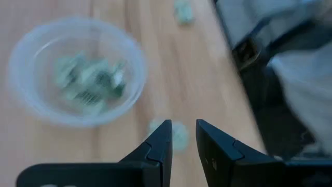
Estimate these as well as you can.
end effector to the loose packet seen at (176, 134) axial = 7.4 cm
